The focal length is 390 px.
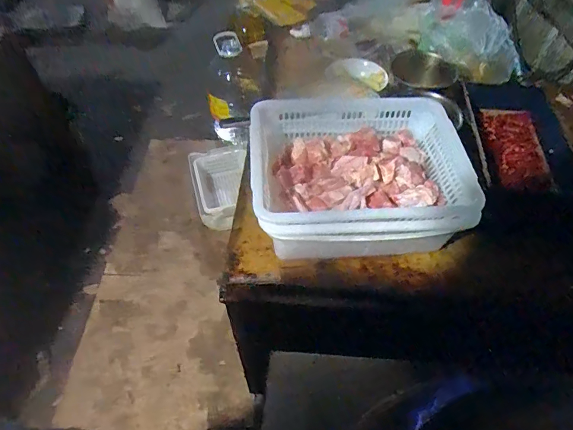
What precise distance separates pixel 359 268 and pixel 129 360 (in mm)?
1032

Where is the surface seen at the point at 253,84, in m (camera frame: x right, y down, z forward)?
(-0.175, -0.700, 2.112)

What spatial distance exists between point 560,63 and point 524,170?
40.7 centimetres

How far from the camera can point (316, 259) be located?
2.185 feet

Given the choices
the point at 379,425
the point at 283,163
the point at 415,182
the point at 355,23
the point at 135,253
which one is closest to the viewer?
the point at 379,425

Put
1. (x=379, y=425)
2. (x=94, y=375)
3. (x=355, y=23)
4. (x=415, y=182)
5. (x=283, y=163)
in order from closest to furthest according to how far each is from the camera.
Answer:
1. (x=379, y=425)
2. (x=415, y=182)
3. (x=283, y=163)
4. (x=355, y=23)
5. (x=94, y=375)

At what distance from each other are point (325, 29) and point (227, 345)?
3.503 ft

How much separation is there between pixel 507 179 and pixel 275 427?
24.79 inches

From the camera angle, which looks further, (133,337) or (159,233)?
(159,233)

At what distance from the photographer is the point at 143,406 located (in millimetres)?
1265

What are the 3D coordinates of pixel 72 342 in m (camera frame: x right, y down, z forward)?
(-0.761, 0.456, 1.401)

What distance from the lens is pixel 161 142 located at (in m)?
1.877

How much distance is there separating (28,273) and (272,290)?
1.256 metres

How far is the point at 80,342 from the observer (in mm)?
1391

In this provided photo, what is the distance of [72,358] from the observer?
4.498ft

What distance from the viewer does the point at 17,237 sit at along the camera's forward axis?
4.907 feet

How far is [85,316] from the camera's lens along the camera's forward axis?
1.443 meters

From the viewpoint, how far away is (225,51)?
198.5cm

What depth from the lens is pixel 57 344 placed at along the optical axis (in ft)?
4.596

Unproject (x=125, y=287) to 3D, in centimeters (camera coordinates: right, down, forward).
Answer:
(-60.9, 27.3, 148.8)

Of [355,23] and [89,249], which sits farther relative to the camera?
[89,249]

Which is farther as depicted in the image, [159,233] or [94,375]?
[159,233]

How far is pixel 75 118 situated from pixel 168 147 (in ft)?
1.470
